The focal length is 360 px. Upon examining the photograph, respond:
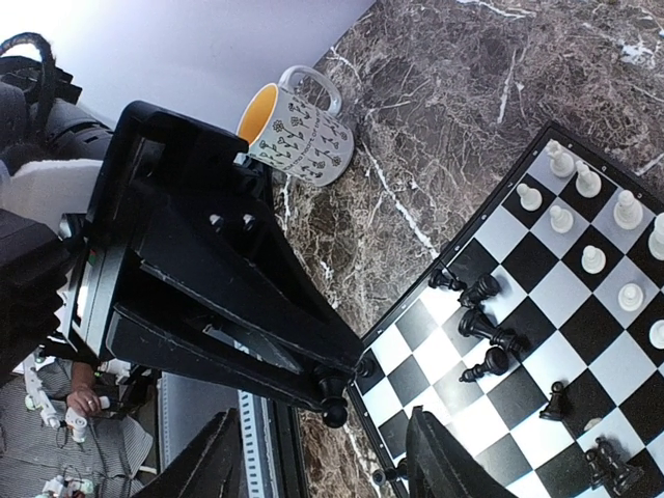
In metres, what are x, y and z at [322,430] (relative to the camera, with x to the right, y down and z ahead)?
(0.000, 0.185, 0.334)

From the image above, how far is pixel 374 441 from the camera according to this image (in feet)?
0.867

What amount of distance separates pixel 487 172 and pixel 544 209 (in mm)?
72

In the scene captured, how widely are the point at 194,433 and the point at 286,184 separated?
0.463m

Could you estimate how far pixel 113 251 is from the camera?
0.324ft

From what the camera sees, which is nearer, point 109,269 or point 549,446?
point 109,269

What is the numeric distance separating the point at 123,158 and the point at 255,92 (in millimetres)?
612

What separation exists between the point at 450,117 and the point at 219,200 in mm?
272

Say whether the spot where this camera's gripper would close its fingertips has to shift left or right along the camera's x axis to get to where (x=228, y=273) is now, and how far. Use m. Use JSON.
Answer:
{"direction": "left", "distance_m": 0.027}

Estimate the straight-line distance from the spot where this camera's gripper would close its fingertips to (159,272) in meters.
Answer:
0.066

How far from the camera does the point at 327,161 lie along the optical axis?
0.399 meters

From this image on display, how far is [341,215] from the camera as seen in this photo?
40.2 cm

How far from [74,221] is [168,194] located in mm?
41

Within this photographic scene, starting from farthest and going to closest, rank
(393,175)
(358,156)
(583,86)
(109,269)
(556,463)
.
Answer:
(358,156) → (393,175) → (583,86) → (556,463) → (109,269)

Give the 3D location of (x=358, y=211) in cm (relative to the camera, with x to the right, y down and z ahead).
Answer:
(3.9, -4.2, 38.3)

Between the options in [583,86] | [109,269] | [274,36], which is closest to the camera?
[109,269]

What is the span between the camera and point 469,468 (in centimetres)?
6.2

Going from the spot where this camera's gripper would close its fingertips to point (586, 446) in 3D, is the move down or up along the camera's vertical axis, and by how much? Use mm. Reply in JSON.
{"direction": "down", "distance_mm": 63}

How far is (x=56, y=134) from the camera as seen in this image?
0.404 feet

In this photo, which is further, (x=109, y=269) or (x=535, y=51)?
(x=535, y=51)

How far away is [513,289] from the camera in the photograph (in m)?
0.215

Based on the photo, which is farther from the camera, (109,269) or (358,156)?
(358,156)

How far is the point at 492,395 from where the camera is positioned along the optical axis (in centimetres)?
20.4

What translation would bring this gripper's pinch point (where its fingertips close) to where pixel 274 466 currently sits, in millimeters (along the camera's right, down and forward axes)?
(-58, 207, 277)

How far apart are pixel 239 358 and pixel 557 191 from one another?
0.224 m

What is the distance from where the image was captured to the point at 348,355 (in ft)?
0.348

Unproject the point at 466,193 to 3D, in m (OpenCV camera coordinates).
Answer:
(0.122, -0.048, 0.283)
